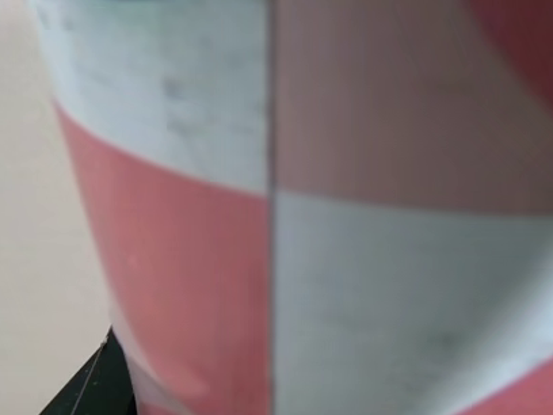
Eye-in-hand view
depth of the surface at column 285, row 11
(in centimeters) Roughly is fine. 4 centimeters.
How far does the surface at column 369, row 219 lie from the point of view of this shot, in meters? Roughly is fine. 0.05 meters.
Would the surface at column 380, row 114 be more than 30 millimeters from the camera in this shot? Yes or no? Yes.
